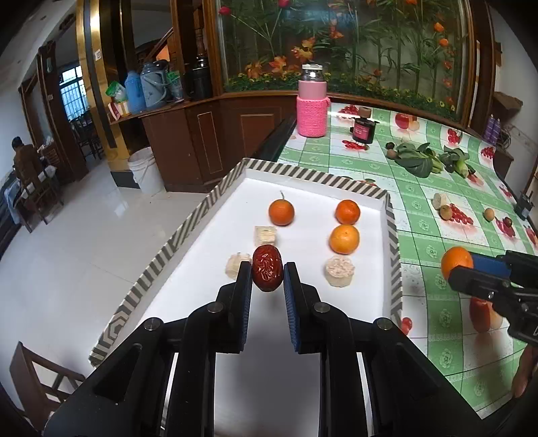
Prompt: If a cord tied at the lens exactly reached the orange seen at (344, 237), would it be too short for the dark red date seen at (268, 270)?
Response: no

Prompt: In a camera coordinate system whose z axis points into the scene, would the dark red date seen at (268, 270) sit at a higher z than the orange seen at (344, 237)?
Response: no

